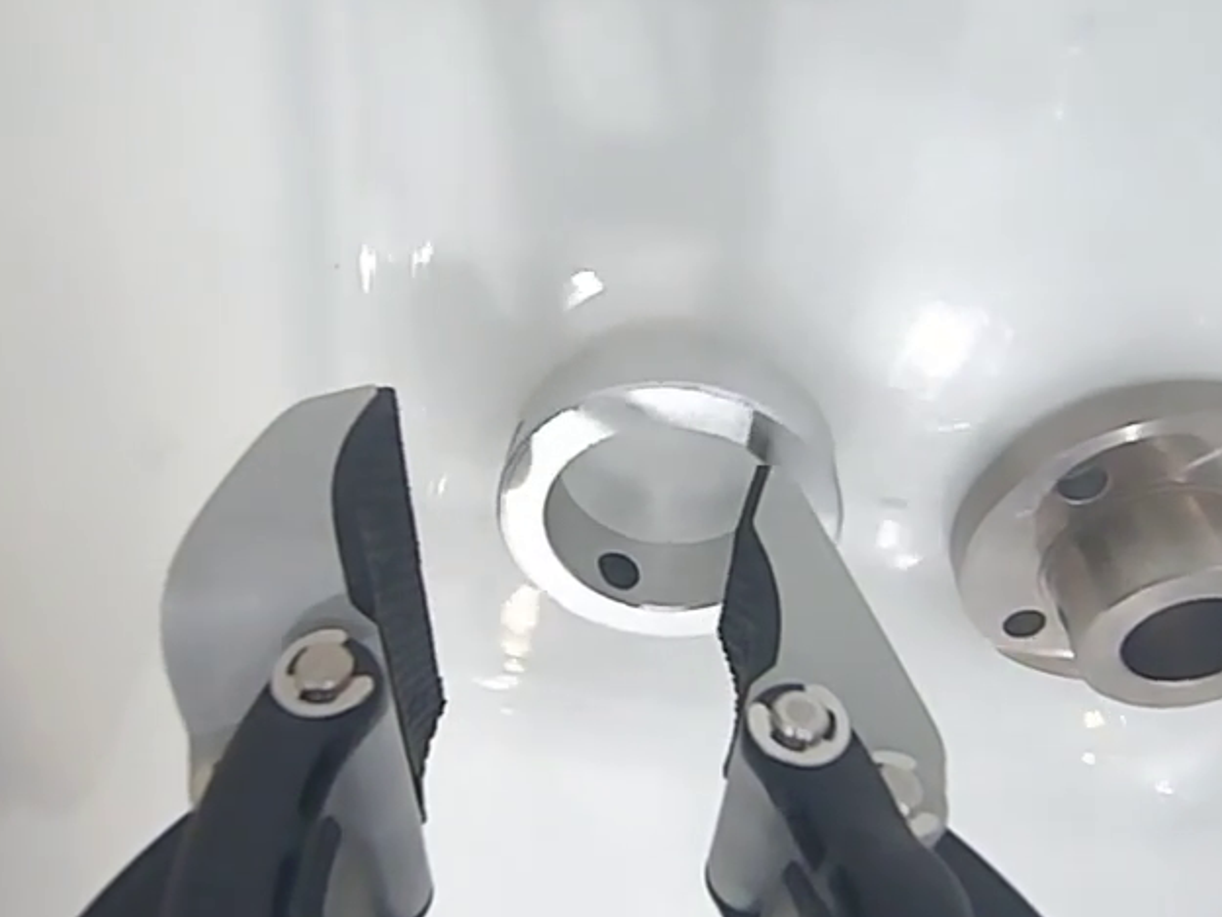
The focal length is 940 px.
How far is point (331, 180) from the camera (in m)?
0.125
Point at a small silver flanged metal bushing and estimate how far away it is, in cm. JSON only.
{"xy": [1154, 542], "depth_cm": 12.6}
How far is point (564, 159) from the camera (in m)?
0.120
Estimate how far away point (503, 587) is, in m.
0.172
